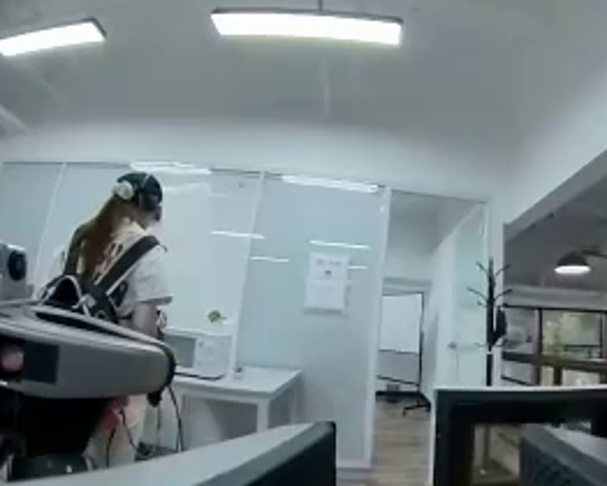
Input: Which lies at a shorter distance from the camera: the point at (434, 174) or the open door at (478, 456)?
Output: The open door at (478, 456).
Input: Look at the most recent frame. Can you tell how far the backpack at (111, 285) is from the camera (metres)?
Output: 1.42 m.
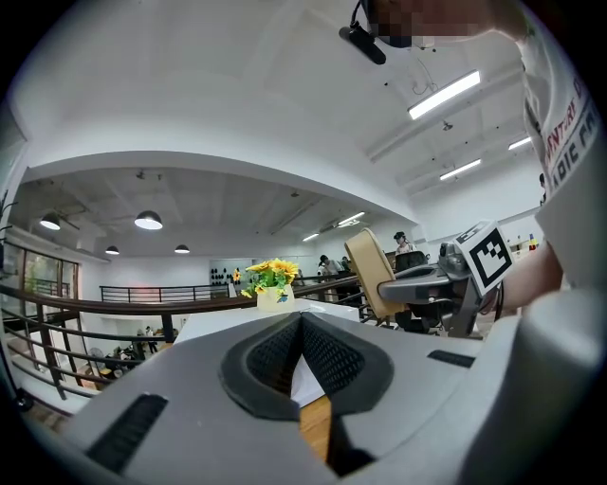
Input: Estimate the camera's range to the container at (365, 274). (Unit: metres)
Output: 0.22 m.
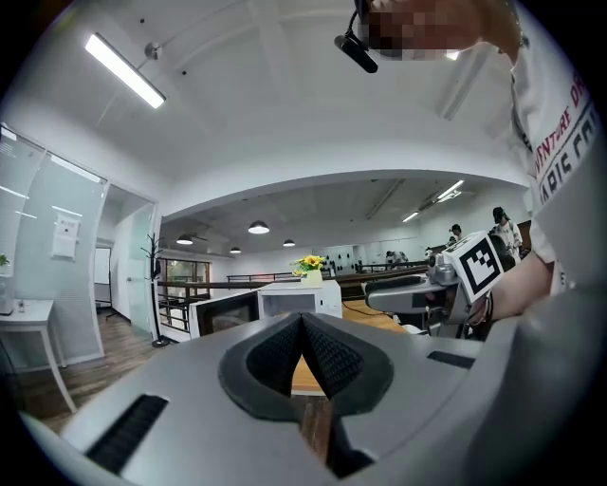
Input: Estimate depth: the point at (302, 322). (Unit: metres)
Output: 0.10 m.
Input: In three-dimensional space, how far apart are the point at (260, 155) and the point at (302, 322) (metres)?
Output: 2.16 m.
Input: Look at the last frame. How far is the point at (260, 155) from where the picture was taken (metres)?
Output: 1.75 m.
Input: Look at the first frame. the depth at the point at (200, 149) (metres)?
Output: 3.36 m.
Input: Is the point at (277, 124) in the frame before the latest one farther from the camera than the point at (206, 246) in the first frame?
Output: No.
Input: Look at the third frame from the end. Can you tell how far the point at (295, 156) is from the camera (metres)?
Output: 3.18 m.
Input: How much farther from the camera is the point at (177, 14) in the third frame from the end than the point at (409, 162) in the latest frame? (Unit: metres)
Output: 1.62 m.
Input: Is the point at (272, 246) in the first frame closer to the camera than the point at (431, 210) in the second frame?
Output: Yes.
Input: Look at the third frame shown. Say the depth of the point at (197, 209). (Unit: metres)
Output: 1.93 m.
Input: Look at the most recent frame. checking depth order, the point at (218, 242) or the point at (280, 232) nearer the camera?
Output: The point at (218, 242).
